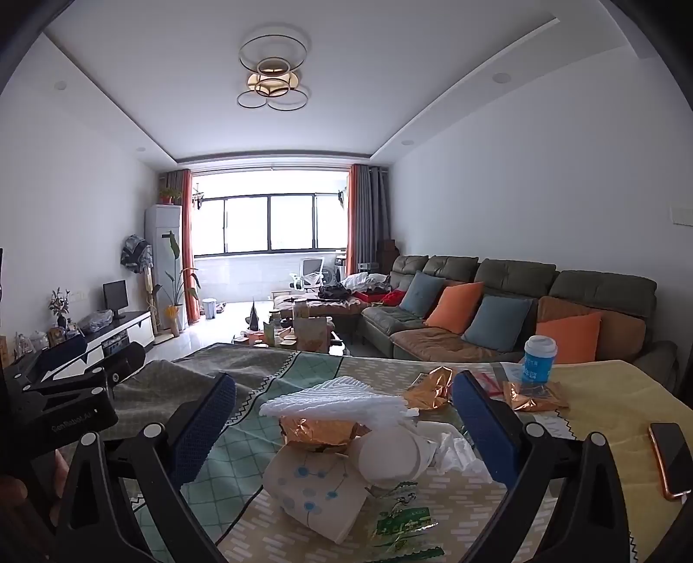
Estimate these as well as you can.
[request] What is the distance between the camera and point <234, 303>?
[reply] approximately 4.54 m
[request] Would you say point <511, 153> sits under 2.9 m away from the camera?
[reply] yes
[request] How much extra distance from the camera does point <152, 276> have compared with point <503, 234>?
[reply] approximately 0.94 m
